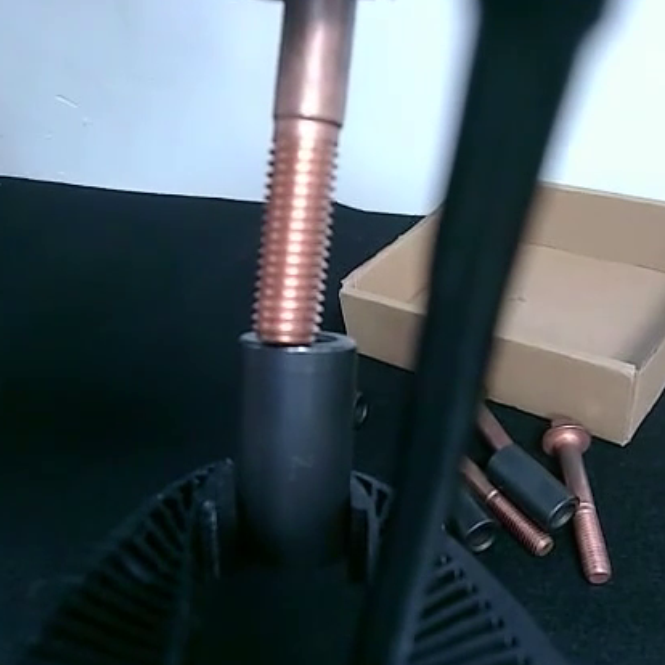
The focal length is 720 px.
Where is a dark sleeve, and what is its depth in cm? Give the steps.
Pixel: (299, 444)
Edges: (290, 561), (298, 346)
Apparent span = √((298 - 290)² + (561 - 346)²) = 215 px
Real span ≈ 3.5 cm
Distance from the camera = focal length × real span / apparent span = 720 × 3.5 / 215 = 11.7 cm
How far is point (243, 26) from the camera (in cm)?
47.5
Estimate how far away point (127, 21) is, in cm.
50.8
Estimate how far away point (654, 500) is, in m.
0.276
